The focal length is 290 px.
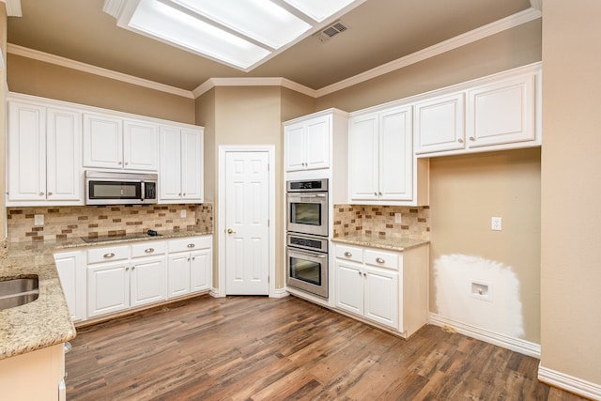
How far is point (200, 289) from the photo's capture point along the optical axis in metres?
3.94

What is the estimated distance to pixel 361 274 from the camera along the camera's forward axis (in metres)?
3.16

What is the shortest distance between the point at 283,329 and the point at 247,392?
97 centimetres

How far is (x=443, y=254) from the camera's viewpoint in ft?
10.2

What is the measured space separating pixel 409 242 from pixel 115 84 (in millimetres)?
4114

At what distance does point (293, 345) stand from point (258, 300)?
1.21 meters

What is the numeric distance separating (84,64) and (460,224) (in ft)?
15.4

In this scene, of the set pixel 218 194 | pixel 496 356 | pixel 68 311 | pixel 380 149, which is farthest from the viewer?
pixel 218 194

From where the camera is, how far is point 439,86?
10.2 feet

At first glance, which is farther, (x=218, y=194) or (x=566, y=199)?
(x=218, y=194)

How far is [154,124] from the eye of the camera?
3742mm

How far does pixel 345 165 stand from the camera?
11.7 feet

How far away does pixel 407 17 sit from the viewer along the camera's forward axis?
2.63 m

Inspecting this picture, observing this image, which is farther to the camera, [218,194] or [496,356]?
[218,194]

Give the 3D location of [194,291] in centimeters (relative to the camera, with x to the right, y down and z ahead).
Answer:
(-142, 122, 389)

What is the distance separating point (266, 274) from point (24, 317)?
9.68ft

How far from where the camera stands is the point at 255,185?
399cm

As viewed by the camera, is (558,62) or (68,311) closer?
(68,311)

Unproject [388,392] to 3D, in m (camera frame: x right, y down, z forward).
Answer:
(0.63, 1.38, 2.09)

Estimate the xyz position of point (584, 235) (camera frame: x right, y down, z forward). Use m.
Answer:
(1.97, 0.24, 2.01)

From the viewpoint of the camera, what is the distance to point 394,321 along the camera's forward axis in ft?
9.34

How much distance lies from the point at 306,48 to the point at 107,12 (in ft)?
6.09

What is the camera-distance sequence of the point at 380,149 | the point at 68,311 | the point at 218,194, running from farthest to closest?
the point at 218,194 > the point at 380,149 > the point at 68,311
